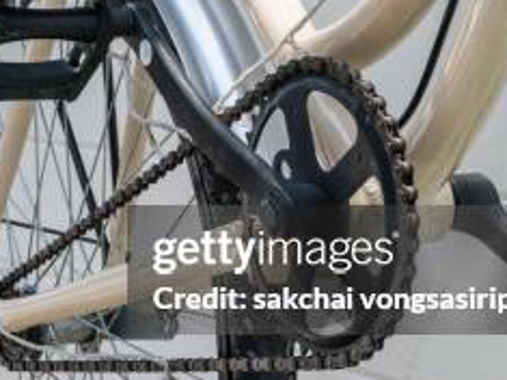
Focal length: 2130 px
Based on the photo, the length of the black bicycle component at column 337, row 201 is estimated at 19 cm.
